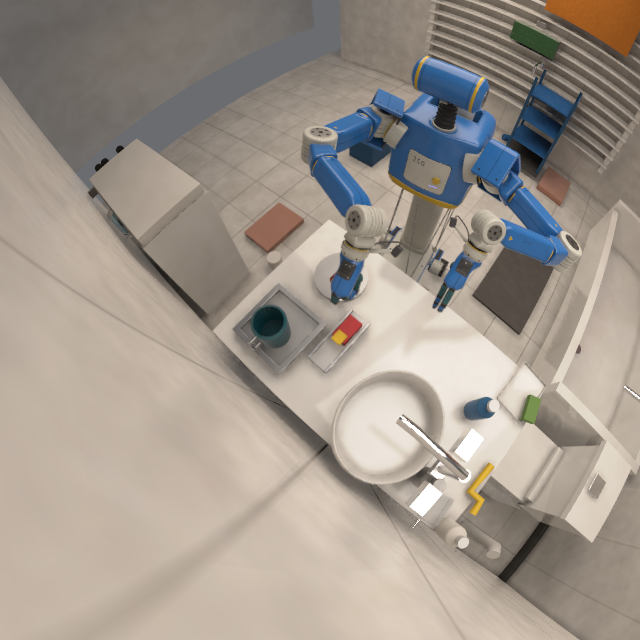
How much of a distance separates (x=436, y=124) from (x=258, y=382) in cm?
144.2

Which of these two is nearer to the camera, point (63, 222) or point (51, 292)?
point (51, 292)

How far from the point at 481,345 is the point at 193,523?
3.512 ft

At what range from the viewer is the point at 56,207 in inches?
19.03

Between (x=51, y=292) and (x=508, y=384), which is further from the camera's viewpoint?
(x=508, y=384)

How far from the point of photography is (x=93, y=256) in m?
0.514

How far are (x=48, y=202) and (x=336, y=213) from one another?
2.034 meters

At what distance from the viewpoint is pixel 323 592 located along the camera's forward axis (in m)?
0.179

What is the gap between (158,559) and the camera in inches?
4.09

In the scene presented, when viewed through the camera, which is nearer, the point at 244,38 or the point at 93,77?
the point at 93,77

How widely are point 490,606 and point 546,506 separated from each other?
0.841 meters

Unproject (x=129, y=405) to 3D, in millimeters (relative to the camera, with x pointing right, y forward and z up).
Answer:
(-151, 218, -68)

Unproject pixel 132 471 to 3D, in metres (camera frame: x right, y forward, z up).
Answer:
(-0.109, 0.150, -0.088)

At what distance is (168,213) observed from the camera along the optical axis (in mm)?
1268

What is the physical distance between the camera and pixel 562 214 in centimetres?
220.7

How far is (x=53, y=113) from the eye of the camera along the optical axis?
211.6 cm

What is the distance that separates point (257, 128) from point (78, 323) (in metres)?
3.147

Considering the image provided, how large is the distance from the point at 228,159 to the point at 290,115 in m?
0.824

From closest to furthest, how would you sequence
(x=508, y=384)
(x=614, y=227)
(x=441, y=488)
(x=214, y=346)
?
1. (x=441, y=488)
2. (x=508, y=384)
3. (x=214, y=346)
4. (x=614, y=227)

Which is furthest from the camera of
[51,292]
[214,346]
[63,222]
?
[214,346]

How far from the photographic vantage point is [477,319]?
1939 millimetres

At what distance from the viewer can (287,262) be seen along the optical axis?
1.170 metres

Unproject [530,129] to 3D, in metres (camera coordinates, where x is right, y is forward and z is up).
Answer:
(2.004, 2.214, 1.814)
